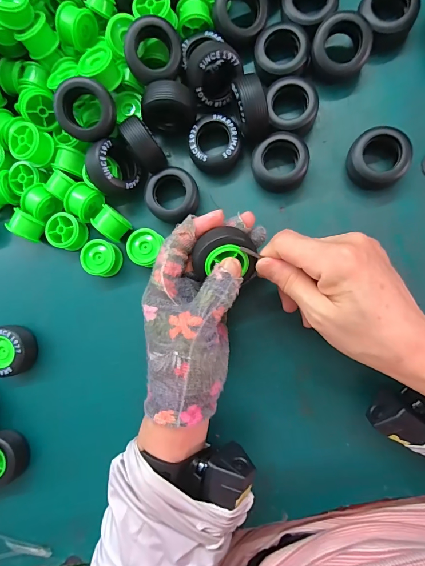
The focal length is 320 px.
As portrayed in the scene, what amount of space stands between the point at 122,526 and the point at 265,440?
0.134 meters

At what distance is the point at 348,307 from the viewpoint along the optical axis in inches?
7.86

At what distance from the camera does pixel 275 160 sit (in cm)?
30.4

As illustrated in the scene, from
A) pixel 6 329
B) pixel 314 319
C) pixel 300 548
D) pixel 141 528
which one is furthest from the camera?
pixel 6 329

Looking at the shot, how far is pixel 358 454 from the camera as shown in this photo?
0.278m

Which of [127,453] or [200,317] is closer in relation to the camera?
[200,317]

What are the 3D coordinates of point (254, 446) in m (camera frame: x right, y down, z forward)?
(0.039, 0.151, 0.294)

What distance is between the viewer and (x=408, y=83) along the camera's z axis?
293mm

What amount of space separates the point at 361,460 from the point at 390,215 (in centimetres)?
21.6

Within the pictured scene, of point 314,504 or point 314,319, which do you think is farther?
point 314,504

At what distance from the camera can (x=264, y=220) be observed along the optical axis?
302mm

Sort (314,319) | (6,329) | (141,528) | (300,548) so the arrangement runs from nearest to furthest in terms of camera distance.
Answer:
1. (314,319)
2. (141,528)
3. (300,548)
4. (6,329)

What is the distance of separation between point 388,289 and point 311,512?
0.216 metres

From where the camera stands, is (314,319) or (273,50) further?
(273,50)

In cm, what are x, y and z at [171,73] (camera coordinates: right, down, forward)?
(-3.6, -18.3, 28.4)

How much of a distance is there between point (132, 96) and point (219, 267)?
0.651ft

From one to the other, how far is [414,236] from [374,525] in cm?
25.5

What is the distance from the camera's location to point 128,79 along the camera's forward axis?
29.8cm

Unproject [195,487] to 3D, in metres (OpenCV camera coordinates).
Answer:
(-0.012, 0.154, 0.240)

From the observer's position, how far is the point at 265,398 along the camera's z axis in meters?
0.295

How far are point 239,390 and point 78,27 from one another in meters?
0.363

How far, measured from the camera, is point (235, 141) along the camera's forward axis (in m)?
0.290

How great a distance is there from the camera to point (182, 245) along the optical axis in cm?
24.9
